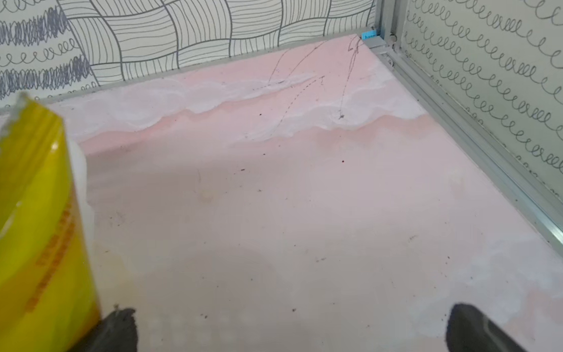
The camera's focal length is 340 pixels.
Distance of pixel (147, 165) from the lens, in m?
The camera is 0.31m from pixel (147, 165).

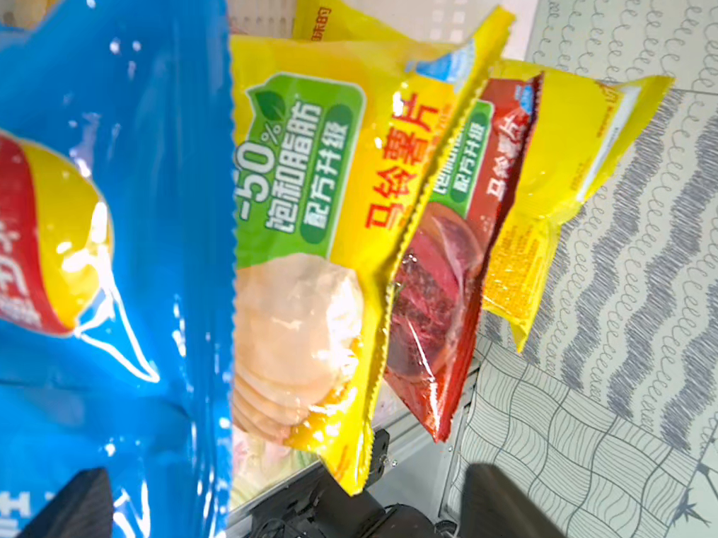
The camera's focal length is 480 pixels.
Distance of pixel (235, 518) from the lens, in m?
The camera is 0.47m from pixel (235, 518).

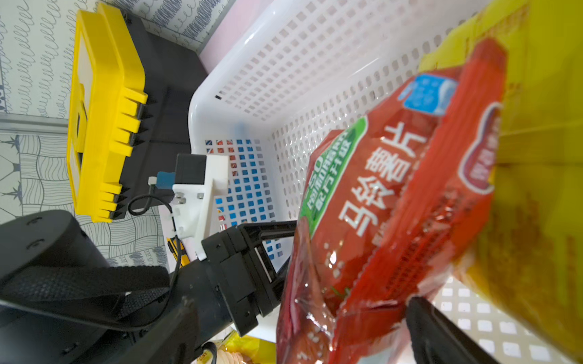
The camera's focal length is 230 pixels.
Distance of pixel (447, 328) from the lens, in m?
The camera is 0.07m from pixel (447, 328).

